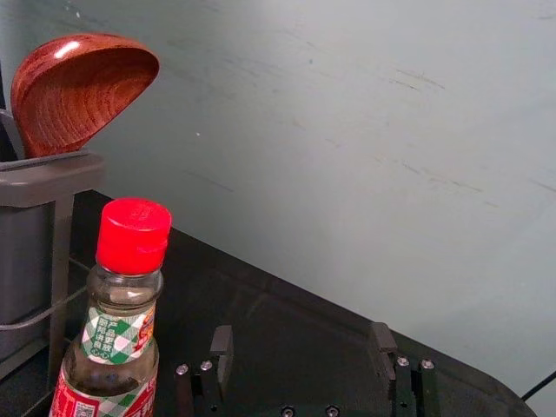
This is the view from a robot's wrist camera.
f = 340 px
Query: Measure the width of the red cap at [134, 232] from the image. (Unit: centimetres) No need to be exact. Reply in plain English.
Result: About 3 cm across.
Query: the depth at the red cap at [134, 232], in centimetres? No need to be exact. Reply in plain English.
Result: It's 15 cm away.
